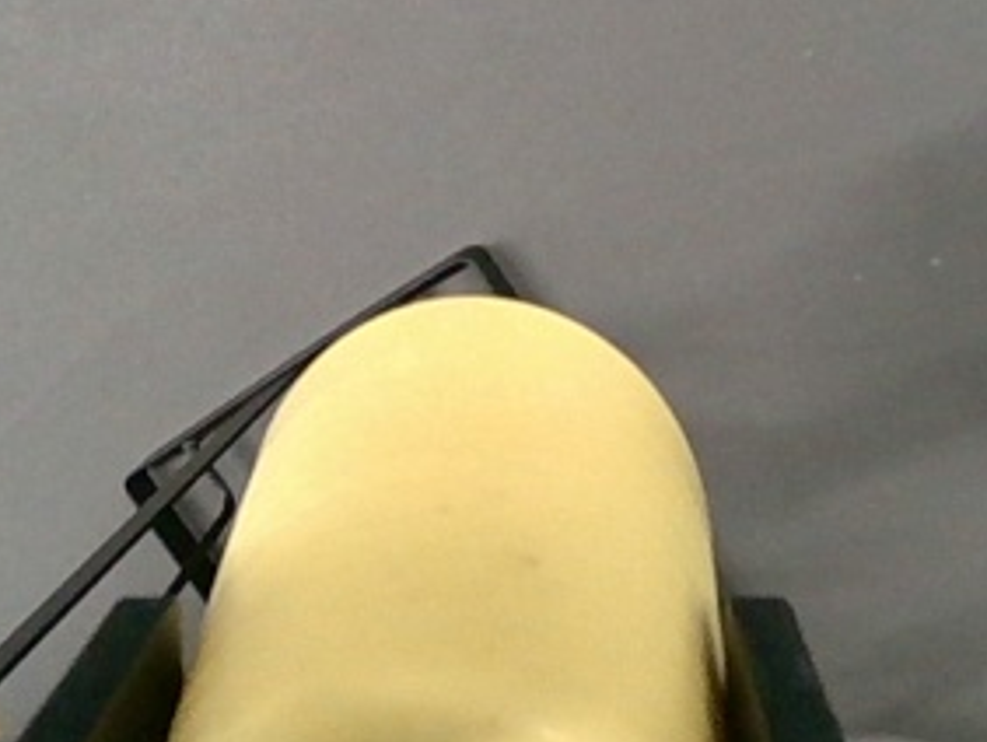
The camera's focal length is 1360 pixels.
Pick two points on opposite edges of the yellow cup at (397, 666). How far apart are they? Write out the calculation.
Real span ≈ 5.5 cm
Edge pixels: (194, 666), (719, 666)
Span in pixels = 719 - 194 = 525 px
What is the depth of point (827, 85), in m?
0.342
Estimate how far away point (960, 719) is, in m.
0.371
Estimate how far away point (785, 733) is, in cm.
12.5
